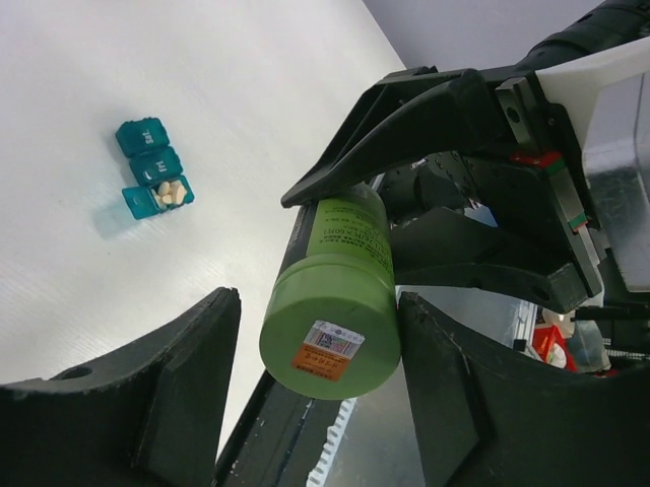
- camera depth of the spot at (428,79): 14.6 centimeters.
- spatial distance the spot at (459,56) to the spot at (507,111): 67.2 centimeters.
- range the spot at (516,166) to the spot at (215,363): 11.9 centimeters.
- distant one of the spot at (215,363), the spot at (516,166): The spot at (516,166).
